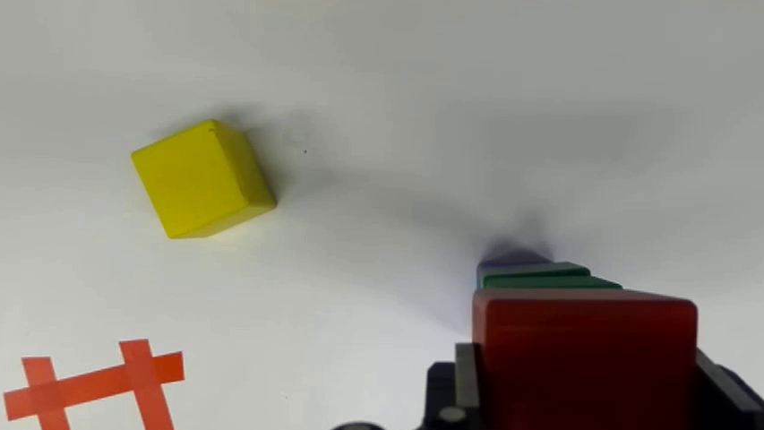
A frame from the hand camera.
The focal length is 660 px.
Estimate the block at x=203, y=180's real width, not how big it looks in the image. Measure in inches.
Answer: 2.3in
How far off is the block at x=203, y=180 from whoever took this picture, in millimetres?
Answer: 334mm
